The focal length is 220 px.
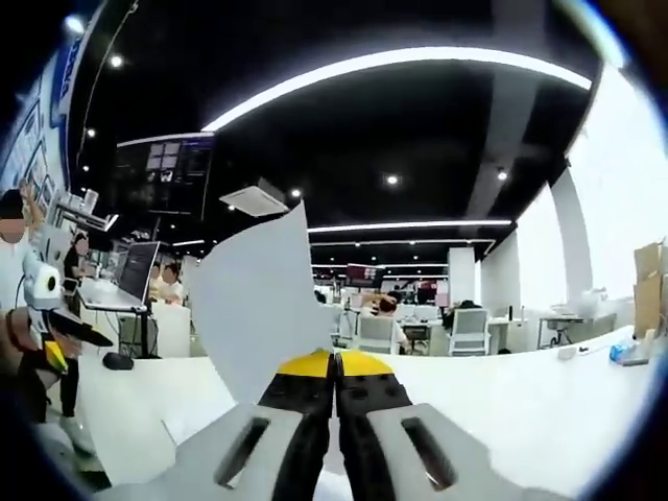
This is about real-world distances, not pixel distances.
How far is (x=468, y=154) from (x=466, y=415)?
3.22m

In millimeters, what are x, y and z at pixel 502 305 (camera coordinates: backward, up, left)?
(-4148, -1245, -4122)

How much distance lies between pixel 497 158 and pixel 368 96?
2.07 meters

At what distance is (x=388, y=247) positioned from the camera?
596.6cm

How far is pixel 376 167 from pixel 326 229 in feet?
6.75

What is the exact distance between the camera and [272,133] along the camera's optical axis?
2485 mm

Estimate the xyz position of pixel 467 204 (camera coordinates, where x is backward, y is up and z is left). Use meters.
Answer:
(-3.672, 0.992, -2.590)

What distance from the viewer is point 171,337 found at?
64.27 inches

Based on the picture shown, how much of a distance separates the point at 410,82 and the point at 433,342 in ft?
10.72

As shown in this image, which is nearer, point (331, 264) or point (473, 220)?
point (473, 220)

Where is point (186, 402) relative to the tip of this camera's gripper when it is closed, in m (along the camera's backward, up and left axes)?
(-0.191, -0.271, 0.339)

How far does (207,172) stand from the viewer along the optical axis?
0.72 meters

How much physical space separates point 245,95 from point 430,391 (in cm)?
283.4

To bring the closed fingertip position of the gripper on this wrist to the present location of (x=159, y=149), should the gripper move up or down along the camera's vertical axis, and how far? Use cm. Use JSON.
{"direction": "up", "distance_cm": 50.5}

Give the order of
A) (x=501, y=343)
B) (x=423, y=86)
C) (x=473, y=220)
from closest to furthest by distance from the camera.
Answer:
(x=423, y=86), (x=501, y=343), (x=473, y=220)

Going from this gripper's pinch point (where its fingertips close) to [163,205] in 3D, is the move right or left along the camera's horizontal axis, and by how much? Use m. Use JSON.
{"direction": "left", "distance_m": 0.715}

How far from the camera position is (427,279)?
5.88m

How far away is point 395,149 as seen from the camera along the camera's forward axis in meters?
2.69

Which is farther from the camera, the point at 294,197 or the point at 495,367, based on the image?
the point at 294,197

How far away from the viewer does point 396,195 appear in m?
3.80

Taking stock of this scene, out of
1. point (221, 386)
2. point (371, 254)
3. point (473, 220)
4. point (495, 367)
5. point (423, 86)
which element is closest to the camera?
point (221, 386)

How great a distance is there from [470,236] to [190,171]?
19.475ft

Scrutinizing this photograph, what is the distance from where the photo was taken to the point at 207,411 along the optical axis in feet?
1.03

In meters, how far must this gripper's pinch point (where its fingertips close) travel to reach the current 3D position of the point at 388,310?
2.53

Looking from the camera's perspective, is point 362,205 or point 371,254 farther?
point 371,254

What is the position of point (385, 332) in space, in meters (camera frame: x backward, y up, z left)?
(-2.390, -0.901, -0.589)

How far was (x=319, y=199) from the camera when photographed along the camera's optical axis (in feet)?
13.57
